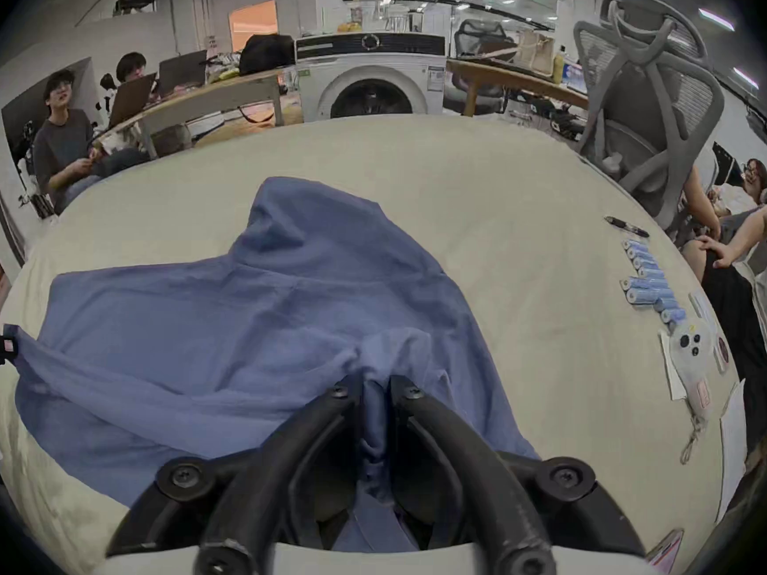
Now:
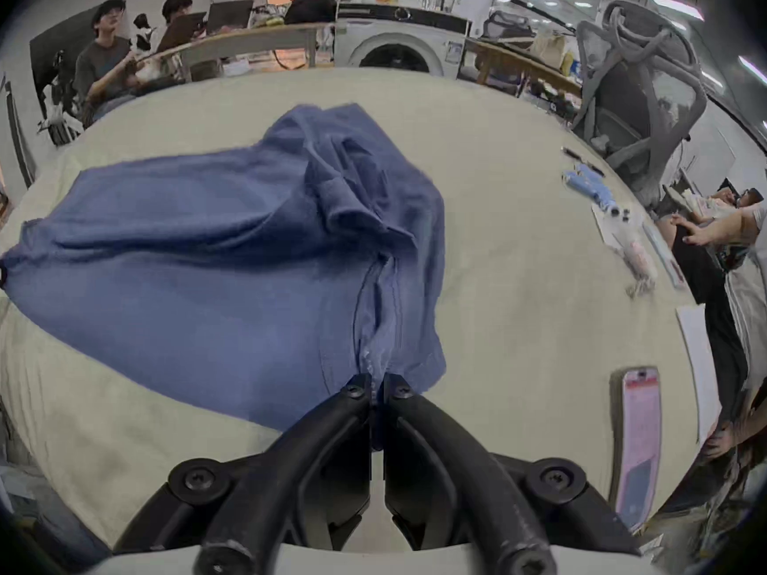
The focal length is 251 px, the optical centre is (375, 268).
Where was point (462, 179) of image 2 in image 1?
[524, 411]
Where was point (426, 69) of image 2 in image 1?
[407, 103]
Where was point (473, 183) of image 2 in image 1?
[539, 411]
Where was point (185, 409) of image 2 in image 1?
out of view
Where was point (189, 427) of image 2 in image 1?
out of view
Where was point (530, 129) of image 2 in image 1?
[564, 192]
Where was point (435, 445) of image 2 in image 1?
on the gripper
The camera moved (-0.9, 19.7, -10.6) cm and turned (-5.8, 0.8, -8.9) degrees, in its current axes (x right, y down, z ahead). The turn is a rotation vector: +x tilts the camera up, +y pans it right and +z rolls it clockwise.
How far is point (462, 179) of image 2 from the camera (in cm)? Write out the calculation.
Match in image 1: (524, 411)
Lens distortion: too large to triangulate
Estimated depth ≈ 25.4 cm
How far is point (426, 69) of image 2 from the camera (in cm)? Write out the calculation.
Match in image 1: (407, 103)
Lens distortion: too large to triangulate
Estimated depth ≈ 92.4 cm
